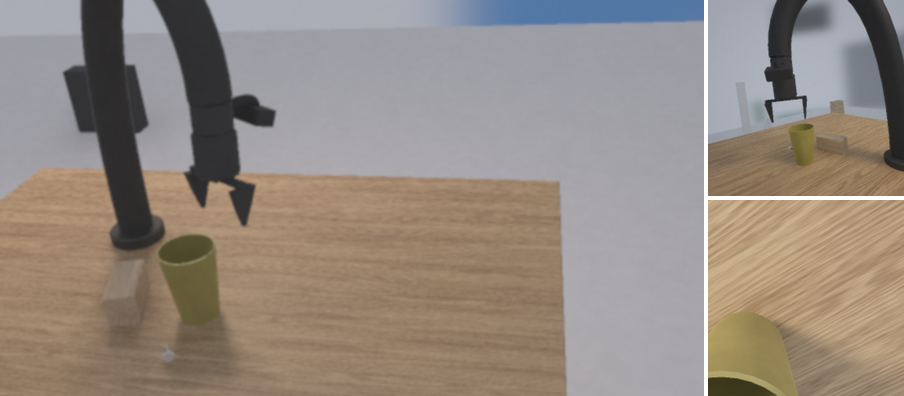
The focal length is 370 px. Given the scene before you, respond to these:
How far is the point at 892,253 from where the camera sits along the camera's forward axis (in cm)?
25.9

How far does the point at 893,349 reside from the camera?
0.925ft

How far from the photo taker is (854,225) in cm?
25.2

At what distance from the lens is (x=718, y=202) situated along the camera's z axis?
24.2 cm

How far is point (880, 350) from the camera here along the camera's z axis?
0.281 metres

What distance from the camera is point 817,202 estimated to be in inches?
9.68

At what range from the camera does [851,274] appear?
26.2 cm
